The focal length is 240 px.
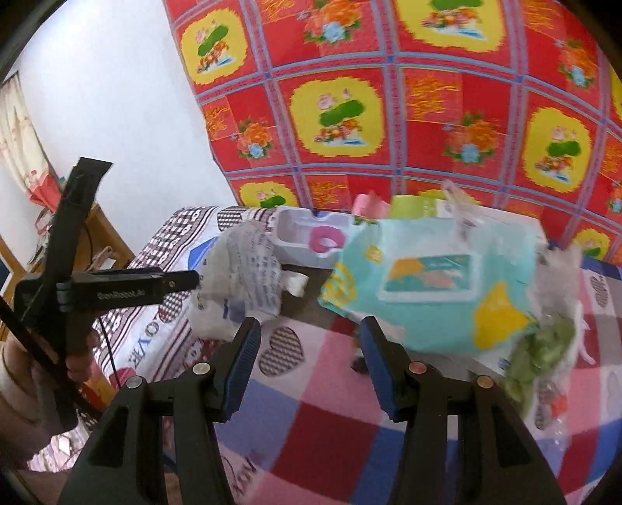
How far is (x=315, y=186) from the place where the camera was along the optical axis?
13.71 inches

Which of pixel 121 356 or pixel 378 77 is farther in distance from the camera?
pixel 121 356

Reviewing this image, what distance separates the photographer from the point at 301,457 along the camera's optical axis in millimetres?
154

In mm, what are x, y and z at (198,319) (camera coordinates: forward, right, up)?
(252, -132, -69)

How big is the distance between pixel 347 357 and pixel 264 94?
32.3cm

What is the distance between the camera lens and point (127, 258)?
107.1 centimetres

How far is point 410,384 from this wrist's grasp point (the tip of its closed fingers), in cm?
6.8

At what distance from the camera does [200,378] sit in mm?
70

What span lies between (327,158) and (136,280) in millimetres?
271

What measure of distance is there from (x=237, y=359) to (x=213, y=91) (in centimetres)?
34.7

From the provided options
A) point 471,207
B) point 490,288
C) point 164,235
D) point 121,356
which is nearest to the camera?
point 490,288

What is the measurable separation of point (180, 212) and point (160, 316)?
0.29m

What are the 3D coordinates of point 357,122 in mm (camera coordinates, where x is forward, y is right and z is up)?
(248, 54, 164)

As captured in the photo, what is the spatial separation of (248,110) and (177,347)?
0.33m

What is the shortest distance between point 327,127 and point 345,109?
3.6cm

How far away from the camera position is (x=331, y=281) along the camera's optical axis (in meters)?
0.23

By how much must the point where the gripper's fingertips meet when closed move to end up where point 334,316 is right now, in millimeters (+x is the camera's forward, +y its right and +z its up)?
(119, 23, -22)

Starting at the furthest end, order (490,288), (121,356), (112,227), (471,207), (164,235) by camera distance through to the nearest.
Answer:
1. (112,227)
2. (164,235)
3. (121,356)
4. (471,207)
5. (490,288)

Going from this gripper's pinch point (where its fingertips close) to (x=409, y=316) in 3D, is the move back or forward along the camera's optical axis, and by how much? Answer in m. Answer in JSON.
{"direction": "forward", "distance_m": 0.049}

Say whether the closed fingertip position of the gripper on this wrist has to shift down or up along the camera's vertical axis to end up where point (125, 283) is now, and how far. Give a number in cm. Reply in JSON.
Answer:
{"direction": "up", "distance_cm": 2.2}

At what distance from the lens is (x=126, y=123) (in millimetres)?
358

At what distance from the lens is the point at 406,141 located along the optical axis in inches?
9.58

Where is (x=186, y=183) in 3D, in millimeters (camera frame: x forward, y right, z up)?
(448, -269, 166)

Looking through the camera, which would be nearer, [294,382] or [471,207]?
[294,382]

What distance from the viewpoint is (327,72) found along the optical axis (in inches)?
8.17

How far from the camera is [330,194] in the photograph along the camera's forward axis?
352mm
